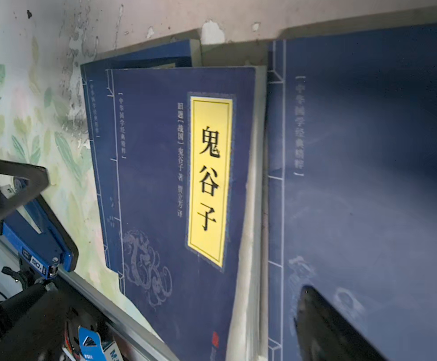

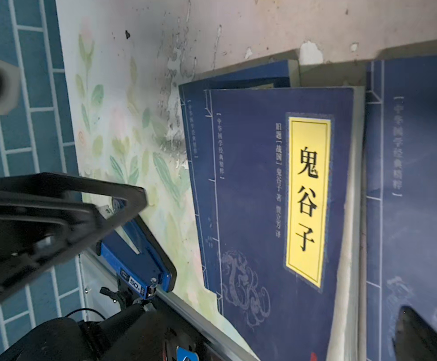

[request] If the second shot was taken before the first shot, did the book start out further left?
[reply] no
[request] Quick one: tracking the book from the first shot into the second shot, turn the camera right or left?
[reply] right
